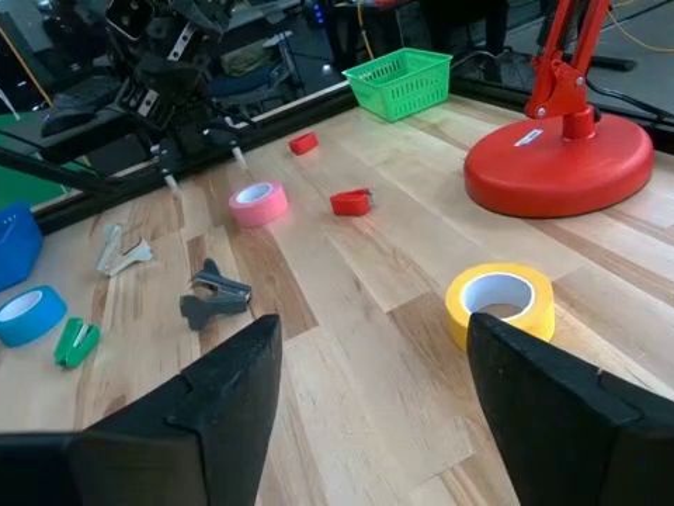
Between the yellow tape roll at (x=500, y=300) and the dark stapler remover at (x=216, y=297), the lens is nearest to the yellow tape roll.
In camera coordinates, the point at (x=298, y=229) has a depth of 45 cm.
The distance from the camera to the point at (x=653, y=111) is 40 cm.
